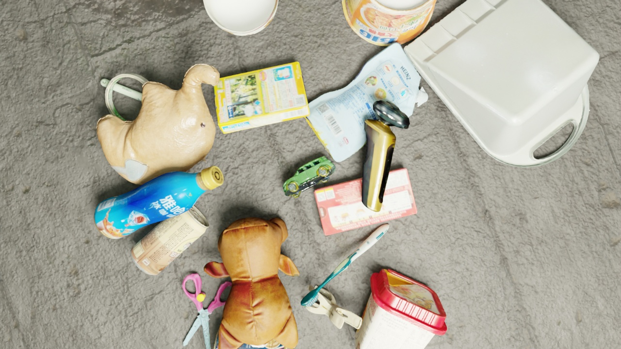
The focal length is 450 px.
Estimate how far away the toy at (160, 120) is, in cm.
66.8
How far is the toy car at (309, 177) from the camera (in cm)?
70.4
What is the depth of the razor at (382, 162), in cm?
67.0
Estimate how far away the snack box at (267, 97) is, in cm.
69.2
